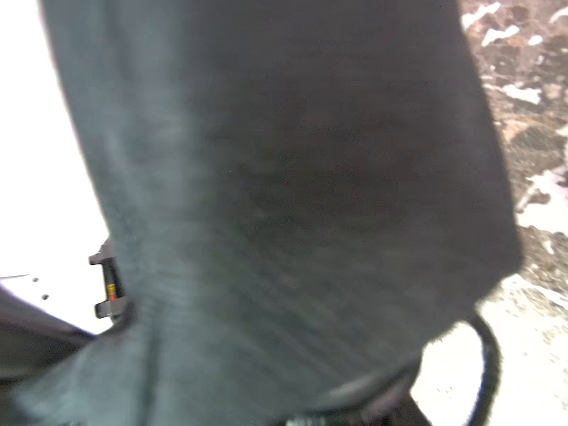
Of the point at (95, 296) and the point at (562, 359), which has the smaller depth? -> the point at (562, 359)
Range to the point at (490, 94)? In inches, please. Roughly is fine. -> 7 inches
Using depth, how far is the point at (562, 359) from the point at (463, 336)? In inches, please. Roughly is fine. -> 2 inches
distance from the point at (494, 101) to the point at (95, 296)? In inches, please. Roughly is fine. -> 15 inches
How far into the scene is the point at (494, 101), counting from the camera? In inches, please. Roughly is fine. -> 7 inches
